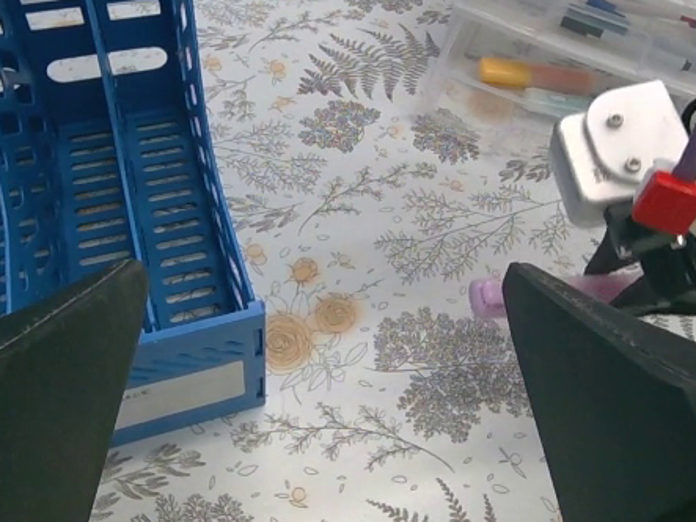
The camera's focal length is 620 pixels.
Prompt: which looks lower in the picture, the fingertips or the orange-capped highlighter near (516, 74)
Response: The fingertips

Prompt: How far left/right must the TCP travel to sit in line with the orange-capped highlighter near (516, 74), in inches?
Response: Right 6.4 in

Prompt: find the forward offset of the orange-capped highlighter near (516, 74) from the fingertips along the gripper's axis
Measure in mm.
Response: 351 mm

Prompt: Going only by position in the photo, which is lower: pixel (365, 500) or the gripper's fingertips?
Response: Pixel (365, 500)

